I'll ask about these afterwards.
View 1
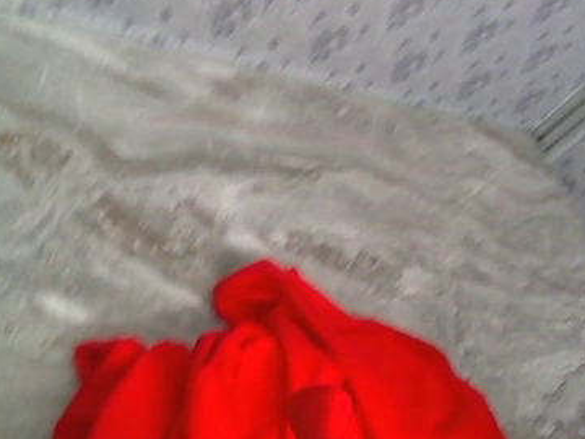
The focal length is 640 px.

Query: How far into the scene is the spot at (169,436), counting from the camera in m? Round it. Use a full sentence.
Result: The z-distance from the camera to the spot at (169,436) is 0.34 m.
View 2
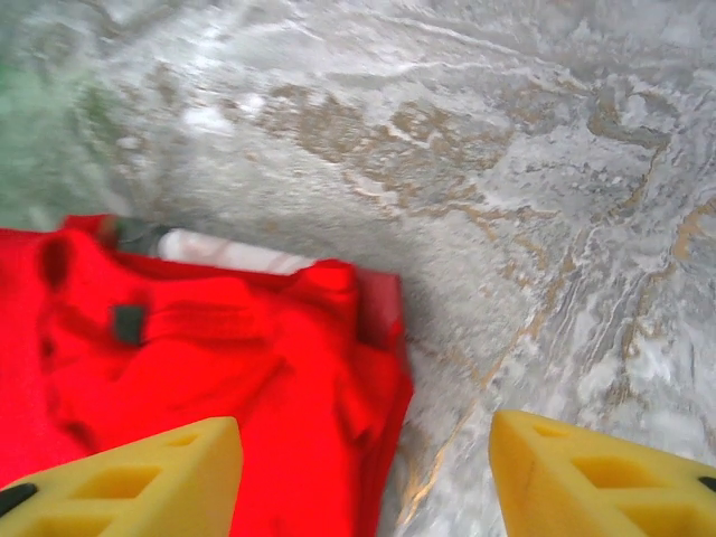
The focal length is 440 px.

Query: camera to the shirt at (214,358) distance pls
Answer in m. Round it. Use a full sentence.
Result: The distance between the lens and the shirt at (214,358) is 0.16 m.
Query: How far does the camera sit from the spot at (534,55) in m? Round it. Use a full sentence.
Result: From the viewpoint of this photo, the spot at (534,55) is 0.16 m away.
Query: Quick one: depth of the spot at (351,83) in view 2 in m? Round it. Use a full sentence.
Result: The spot at (351,83) in view 2 lies at roughly 0.19 m from the camera.
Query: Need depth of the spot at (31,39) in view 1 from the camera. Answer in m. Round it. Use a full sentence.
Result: The photo places the spot at (31,39) in view 1 at a depth of 0.51 m.
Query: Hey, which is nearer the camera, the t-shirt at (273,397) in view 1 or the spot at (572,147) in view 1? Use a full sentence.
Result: Of the t-shirt at (273,397) in view 1 and the spot at (572,147) in view 1, the lower depth value goes to the t-shirt at (273,397) in view 1.
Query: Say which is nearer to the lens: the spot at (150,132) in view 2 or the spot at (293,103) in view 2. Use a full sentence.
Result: Between the spot at (150,132) in view 2 and the spot at (293,103) in view 2, the one closer to the camera is the spot at (293,103) in view 2.
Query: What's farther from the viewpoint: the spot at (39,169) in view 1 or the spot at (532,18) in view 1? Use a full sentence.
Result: Of the two, the spot at (39,169) in view 1 and the spot at (532,18) in view 1, the farther is the spot at (532,18) in view 1.
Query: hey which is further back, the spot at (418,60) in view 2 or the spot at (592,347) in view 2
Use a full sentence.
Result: Depth comparison of the spot at (418,60) in view 2 and the spot at (592,347) in view 2: the farther is the spot at (418,60) in view 2.
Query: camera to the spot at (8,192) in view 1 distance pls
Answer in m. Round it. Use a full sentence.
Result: The distance between the lens and the spot at (8,192) in view 1 is 0.42 m.
